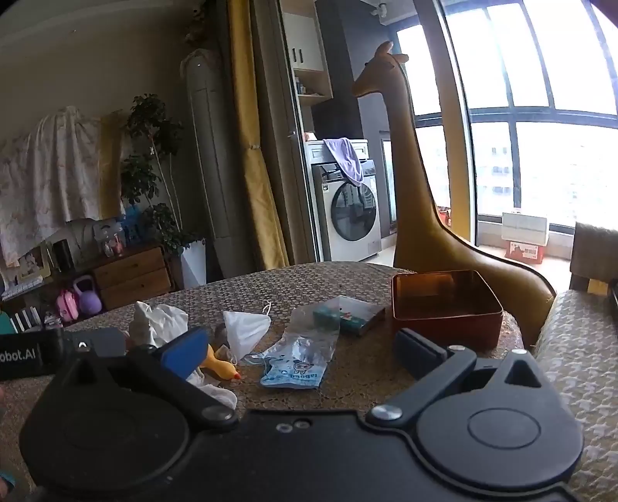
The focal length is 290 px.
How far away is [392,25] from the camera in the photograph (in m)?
2.17

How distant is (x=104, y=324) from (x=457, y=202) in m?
1.32

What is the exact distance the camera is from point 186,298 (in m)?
0.78

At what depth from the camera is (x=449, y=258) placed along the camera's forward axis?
85.6 cm

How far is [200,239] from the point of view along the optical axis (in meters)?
1.95

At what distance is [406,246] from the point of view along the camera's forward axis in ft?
3.31

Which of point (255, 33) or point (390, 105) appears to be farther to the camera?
point (255, 33)

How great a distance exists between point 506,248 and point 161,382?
8.481ft

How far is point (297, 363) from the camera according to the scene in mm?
434

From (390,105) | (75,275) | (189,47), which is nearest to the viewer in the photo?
(390,105)

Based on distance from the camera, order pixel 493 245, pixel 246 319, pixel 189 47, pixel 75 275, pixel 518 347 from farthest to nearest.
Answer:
pixel 493 245, pixel 189 47, pixel 75 275, pixel 246 319, pixel 518 347

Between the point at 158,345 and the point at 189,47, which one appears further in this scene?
the point at 189,47

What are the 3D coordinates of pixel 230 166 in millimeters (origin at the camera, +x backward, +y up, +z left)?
(-1835, 664, 506)

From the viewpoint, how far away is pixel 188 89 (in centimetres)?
166.0

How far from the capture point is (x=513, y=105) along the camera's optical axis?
1666 mm

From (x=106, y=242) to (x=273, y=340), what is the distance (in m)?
1.75

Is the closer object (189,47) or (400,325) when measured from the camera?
(400,325)

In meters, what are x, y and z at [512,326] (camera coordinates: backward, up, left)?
(-0.409, -0.114, -0.376)

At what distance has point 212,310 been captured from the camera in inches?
27.05

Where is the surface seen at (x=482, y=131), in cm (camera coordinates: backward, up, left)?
(-200.6, 118.1, -158.8)

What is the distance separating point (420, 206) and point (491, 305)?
0.60 meters

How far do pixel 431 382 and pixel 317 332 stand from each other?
45.4cm

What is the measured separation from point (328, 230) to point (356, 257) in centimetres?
39.0
